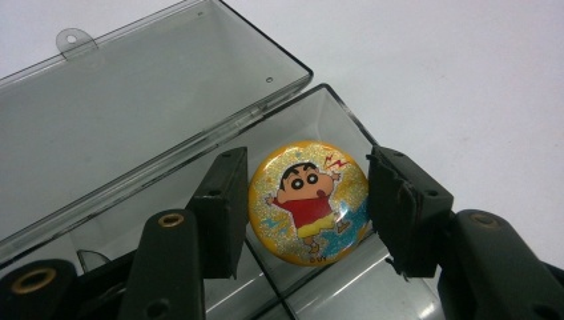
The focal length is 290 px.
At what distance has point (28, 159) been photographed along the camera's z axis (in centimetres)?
15.7

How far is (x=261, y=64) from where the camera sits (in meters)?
0.180

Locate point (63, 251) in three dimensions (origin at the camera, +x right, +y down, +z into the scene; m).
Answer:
(-0.107, 0.045, 0.140)

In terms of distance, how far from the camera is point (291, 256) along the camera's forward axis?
0.282ft

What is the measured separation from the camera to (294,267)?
0.445 feet

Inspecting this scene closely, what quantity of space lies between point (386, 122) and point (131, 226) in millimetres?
149

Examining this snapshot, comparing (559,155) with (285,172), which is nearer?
(285,172)

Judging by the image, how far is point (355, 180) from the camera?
0.091m

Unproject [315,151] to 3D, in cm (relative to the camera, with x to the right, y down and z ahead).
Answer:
(1.1, -0.3, 9.4)

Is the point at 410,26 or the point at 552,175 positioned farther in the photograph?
the point at 410,26

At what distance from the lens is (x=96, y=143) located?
0.526 ft

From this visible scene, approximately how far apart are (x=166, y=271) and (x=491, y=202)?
164 mm

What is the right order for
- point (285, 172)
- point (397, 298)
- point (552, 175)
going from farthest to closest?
point (552, 175), point (397, 298), point (285, 172)

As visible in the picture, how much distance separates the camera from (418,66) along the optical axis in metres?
0.182

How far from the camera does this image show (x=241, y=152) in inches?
3.78

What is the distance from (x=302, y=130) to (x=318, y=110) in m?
0.016

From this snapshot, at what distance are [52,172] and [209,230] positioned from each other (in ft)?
0.440

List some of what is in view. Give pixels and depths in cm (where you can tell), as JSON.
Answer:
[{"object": "clear box", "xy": [333, 116]}, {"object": "round cartoon badge", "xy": [309, 202], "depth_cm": 8.8}]
